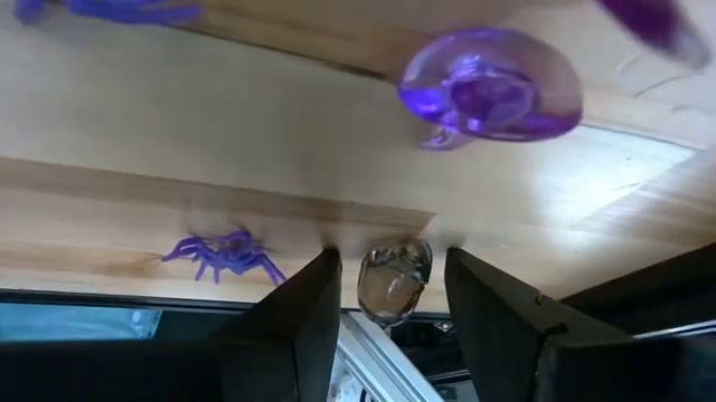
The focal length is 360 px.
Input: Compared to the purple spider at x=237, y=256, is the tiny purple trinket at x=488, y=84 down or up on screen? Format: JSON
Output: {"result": "up"}
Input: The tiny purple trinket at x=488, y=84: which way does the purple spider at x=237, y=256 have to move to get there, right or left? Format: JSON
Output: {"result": "right"}
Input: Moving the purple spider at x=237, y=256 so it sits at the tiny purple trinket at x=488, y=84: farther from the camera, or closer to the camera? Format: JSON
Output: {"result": "closer"}
